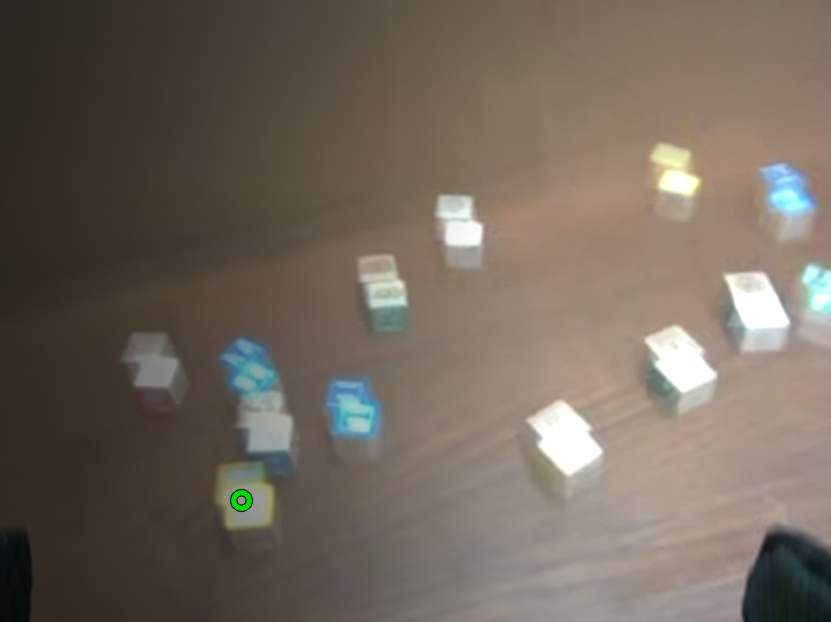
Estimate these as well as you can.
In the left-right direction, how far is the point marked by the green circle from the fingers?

7.3 cm left

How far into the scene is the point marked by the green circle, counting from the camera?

46.7 cm

